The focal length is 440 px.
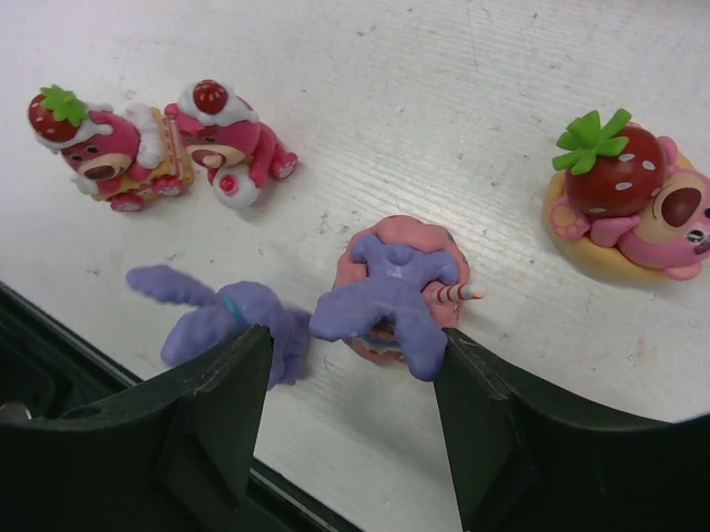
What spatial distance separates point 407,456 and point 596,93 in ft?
0.584

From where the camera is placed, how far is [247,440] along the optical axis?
0.125 meters

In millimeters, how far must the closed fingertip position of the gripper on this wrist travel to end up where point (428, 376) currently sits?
34

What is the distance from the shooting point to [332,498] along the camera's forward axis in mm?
197

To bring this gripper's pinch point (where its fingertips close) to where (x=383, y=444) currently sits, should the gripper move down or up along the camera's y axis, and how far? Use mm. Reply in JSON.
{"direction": "down", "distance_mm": 62}

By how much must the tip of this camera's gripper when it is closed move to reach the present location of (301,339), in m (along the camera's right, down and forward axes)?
(-0.020, 0.014, 0.044)

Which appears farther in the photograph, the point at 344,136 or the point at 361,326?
the point at 344,136

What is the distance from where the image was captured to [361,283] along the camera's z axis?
0.156m

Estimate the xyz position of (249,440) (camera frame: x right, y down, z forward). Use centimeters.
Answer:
(-3.0, 5.2, 12.7)

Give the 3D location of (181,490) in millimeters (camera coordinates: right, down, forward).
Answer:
(-31, 41, 78)

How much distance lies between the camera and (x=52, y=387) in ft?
0.794

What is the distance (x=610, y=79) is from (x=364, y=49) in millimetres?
114

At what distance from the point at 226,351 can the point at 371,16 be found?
0.618 feet

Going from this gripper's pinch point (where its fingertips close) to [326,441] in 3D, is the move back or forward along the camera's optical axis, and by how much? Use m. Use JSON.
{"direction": "forward", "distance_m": 0.051}

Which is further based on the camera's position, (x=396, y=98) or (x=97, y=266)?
(x=97, y=266)

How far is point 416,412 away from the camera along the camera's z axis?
191mm

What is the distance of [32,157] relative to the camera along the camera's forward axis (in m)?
0.272

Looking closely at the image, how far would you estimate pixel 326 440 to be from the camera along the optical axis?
201 millimetres

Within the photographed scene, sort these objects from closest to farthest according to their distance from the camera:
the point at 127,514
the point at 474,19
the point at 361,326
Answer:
the point at 127,514
the point at 361,326
the point at 474,19

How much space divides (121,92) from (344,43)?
13.9 centimetres

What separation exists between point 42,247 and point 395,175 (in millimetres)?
217

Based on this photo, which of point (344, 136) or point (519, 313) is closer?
point (519, 313)

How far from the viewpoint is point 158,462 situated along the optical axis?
0.069m

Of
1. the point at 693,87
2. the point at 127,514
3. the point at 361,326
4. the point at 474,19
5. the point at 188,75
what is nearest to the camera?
the point at 127,514

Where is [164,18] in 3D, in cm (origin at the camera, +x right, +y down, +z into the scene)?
(-11.2, -14.7, 25.7)

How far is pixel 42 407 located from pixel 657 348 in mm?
306

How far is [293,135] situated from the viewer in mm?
224
